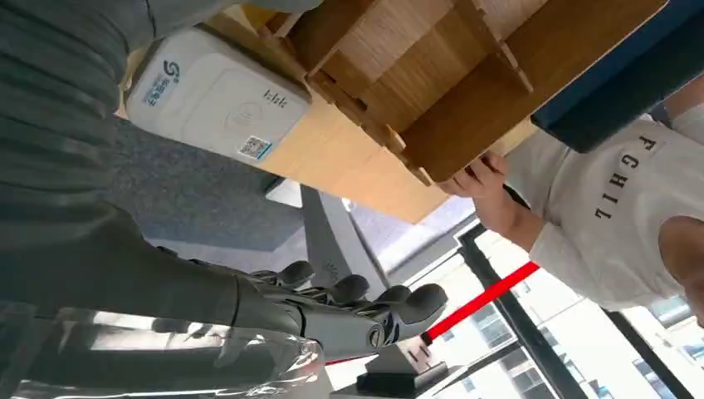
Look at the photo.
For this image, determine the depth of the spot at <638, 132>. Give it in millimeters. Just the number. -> 819
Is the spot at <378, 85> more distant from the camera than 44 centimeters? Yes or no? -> No.
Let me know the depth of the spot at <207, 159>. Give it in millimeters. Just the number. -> 1391
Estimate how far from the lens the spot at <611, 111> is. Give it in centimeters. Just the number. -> 45.7
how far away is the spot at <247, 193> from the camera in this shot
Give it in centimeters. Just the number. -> 164.4
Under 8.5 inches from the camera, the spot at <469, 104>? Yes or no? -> No.
